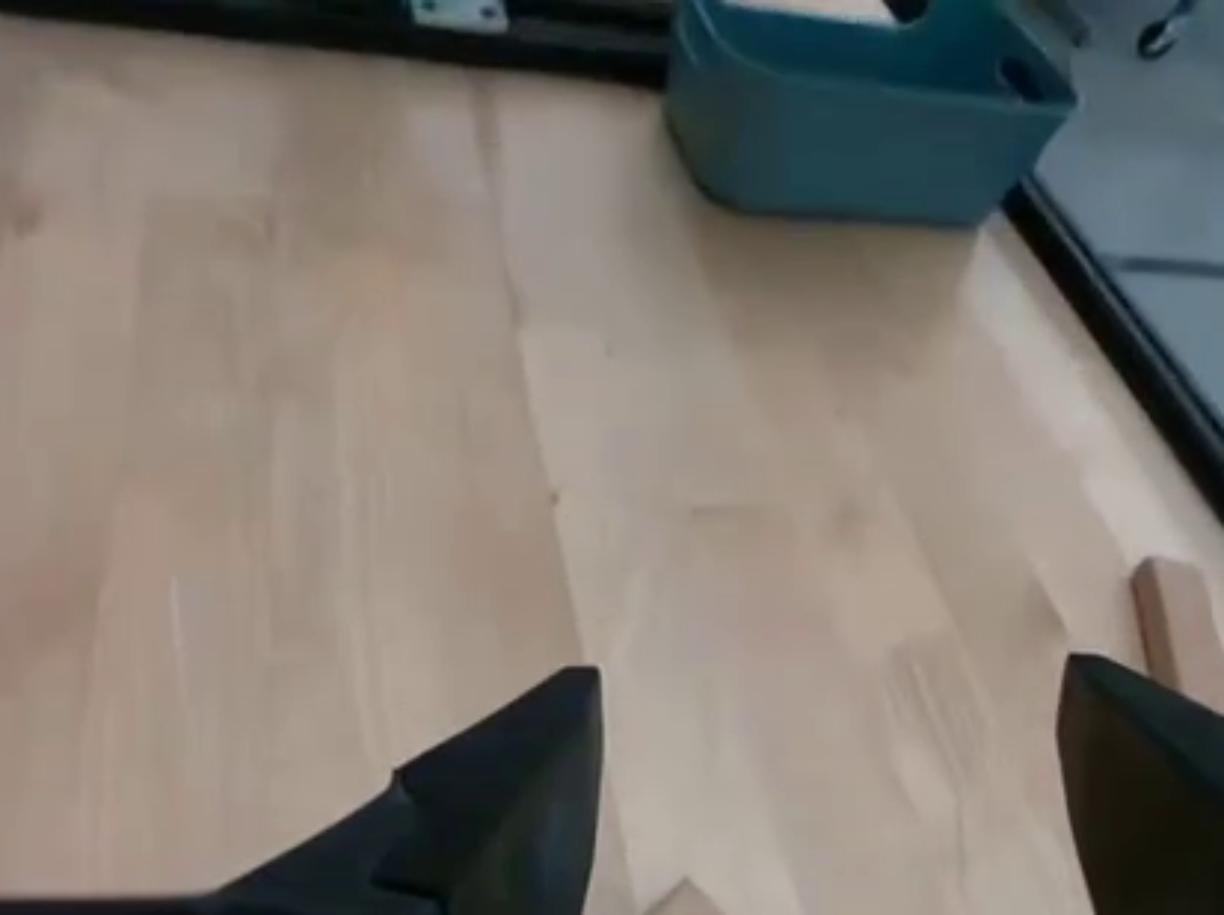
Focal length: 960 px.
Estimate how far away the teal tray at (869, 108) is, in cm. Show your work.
Real span ≈ 20.3 cm
Opposite edges: (665, 114), (1068, 114)
Span in pixels = 1068 - 665 = 403 px
Distance = focal length × real span / span in pixels = 960 × 20.3 / 403 = 48.4 cm
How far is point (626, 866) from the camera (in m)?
0.271
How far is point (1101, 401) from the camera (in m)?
0.469
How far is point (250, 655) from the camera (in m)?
0.282
